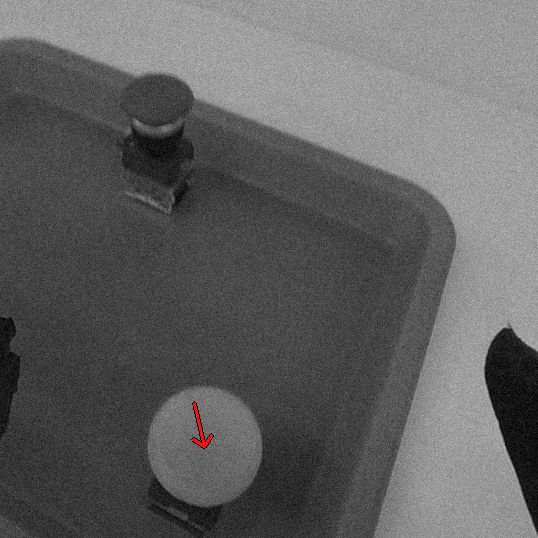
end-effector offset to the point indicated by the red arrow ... Left: 0.3 inches; down: 3.4 inches; forward: 2.0 inches
